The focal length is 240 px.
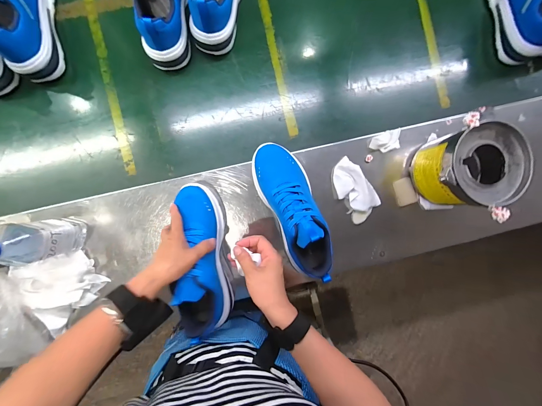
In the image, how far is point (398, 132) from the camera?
0.48 metres

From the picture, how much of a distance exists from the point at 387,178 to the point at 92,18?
0.69m

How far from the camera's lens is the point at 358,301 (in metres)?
1.21

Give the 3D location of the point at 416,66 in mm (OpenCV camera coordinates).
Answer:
(324, -302, 524)

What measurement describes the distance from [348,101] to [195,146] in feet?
1.12

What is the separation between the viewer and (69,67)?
0.48 meters

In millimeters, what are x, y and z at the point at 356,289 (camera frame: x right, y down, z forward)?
(436, 441, 1198)

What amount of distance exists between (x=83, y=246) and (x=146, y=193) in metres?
0.15

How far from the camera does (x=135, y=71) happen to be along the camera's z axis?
1.589 ft

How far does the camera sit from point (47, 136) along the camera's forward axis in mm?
471

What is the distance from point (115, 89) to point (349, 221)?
55.6 cm

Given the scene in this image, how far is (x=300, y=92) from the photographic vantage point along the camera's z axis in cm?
50.8

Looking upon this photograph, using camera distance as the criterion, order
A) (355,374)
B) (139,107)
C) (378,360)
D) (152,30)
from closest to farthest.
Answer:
(355,374) < (152,30) < (139,107) < (378,360)

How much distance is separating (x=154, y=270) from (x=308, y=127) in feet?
1.30

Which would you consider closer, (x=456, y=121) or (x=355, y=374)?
(x=355, y=374)

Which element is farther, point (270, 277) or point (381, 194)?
point (381, 194)

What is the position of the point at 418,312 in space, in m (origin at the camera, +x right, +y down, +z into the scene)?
(0.765, 0.570, 1.228)

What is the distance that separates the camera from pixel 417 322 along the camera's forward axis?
124.4cm

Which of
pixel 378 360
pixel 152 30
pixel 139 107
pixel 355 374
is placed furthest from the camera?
pixel 378 360

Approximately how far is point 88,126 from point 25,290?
322 mm

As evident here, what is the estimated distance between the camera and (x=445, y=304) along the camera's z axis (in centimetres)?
120.5

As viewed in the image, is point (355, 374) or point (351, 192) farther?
point (351, 192)

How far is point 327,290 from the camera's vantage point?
1.18 meters
